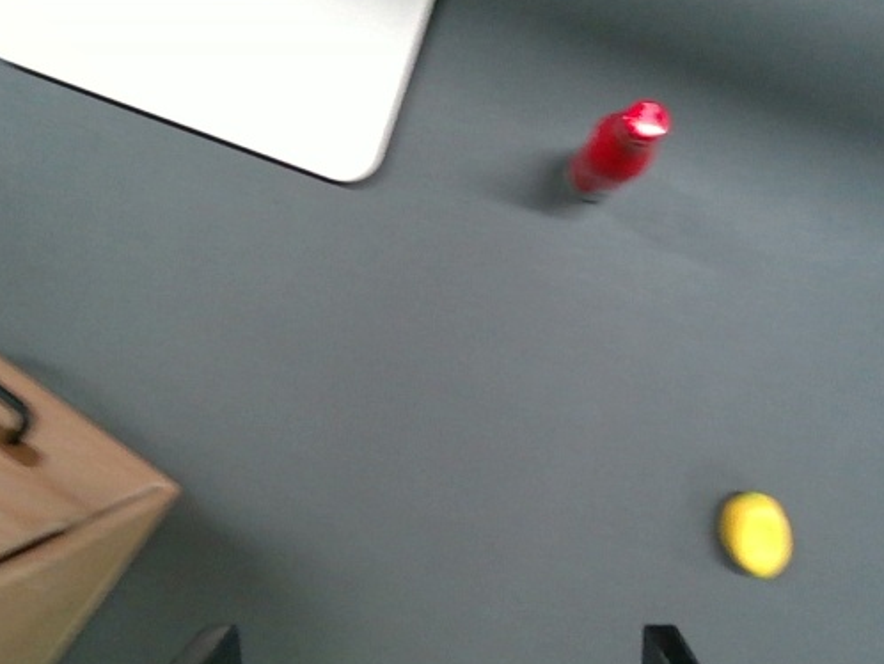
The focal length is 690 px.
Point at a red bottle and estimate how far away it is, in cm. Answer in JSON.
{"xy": [618, 148], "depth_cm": 50.3}
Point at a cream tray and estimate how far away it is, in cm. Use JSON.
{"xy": [205, 47], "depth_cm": 61.9}
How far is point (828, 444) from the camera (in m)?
0.687
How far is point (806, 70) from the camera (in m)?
0.640
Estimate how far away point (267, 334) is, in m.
0.656
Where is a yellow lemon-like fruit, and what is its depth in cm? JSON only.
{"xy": [758, 531], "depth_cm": 65.0}
